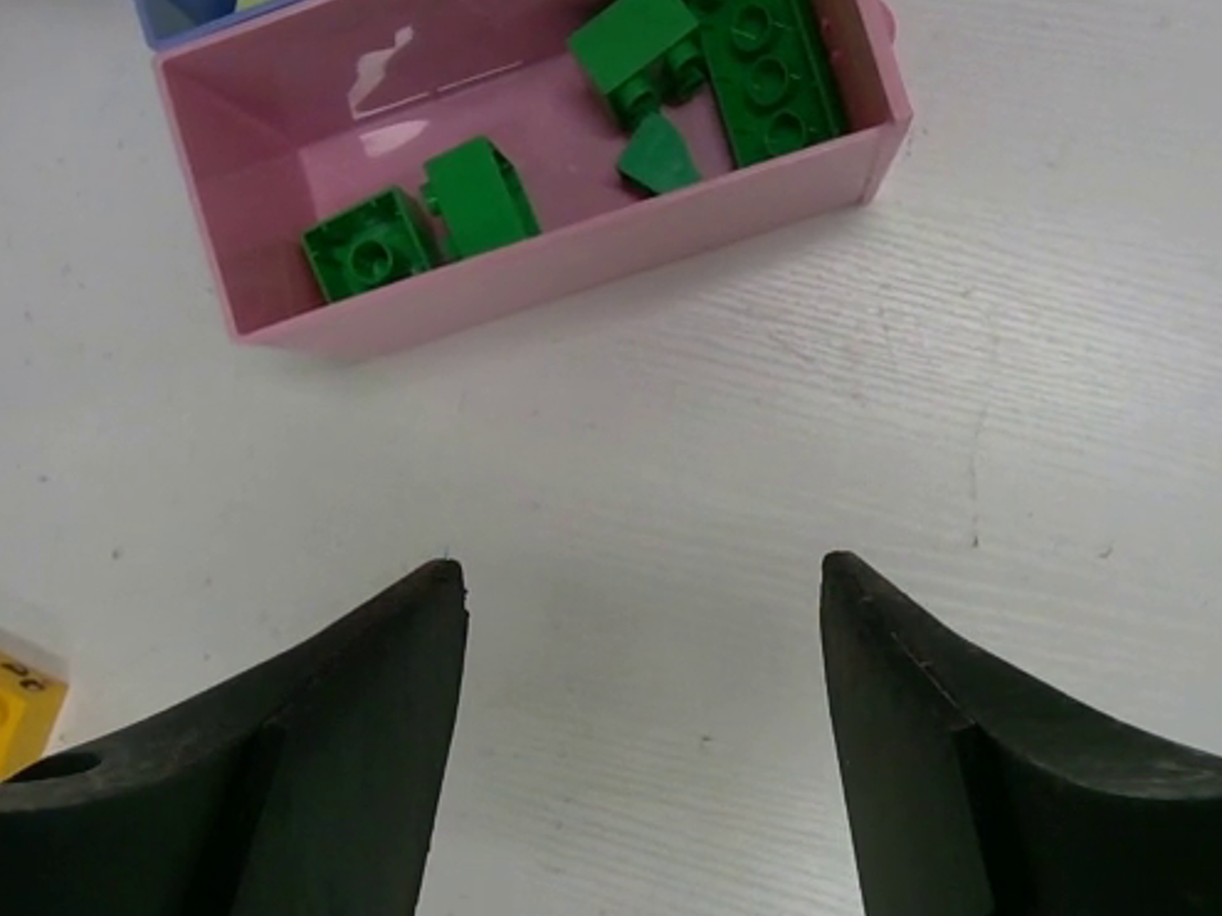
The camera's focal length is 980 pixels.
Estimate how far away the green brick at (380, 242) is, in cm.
27.9
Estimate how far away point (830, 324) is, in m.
0.290
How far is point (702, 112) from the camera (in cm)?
28.5
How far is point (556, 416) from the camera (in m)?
0.298
